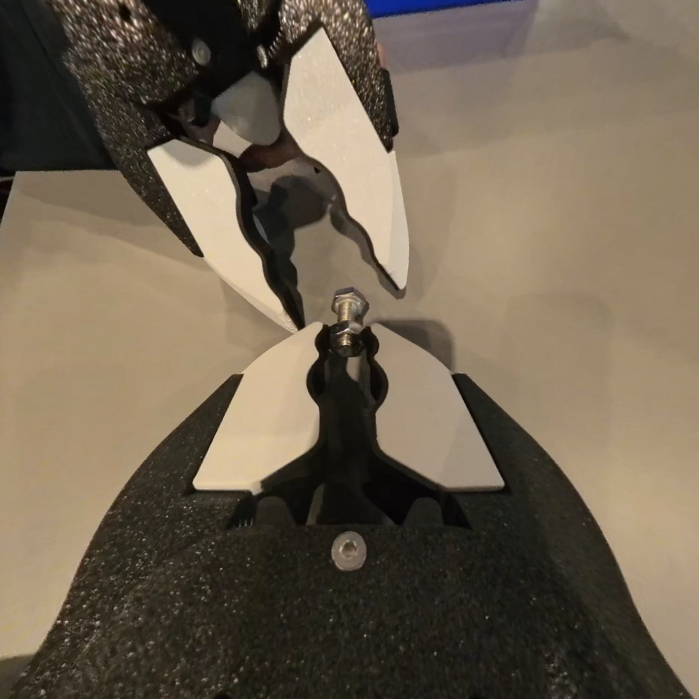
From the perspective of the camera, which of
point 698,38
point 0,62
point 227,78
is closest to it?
point 227,78

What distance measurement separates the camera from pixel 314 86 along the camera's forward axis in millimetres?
99

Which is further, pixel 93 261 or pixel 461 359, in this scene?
pixel 93 261

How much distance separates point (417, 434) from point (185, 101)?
0.137m

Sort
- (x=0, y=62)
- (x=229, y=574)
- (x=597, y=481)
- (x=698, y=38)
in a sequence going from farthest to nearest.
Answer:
(x=698, y=38), (x=0, y=62), (x=597, y=481), (x=229, y=574)

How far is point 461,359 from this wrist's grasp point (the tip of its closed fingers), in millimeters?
62

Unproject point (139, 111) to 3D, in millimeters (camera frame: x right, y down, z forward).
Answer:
(-73, -83, 102)

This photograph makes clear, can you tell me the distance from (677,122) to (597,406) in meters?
0.232

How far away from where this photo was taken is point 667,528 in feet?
0.415

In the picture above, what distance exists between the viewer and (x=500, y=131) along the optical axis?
0.211 meters

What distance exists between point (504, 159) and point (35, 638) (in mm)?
349

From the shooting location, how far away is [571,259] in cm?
17.4

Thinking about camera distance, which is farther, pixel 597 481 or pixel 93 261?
pixel 93 261

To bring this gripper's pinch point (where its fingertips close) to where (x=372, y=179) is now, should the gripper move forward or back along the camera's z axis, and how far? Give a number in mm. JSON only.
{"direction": "back", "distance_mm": 30}

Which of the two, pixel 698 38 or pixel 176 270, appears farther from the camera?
pixel 698 38

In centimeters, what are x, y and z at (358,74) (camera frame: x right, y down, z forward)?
(0.3, -9.1, 9.7)

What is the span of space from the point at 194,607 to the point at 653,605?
0.175 m

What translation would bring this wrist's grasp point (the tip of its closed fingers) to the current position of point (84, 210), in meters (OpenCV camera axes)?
(-0.174, -0.081, 0.050)

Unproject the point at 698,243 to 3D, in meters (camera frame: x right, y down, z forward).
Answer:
(0.209, -0.064, 0.176)

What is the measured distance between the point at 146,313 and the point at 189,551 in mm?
158

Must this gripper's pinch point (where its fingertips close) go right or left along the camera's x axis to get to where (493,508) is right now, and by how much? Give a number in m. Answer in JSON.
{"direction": "right", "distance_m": 0.029}

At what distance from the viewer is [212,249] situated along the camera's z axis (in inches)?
4.94

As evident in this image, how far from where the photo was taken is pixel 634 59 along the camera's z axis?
237 millimetres

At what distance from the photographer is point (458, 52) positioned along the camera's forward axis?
0.798 ft

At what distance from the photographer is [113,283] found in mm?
174

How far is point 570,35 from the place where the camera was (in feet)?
0.816

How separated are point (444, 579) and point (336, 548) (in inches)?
0.69
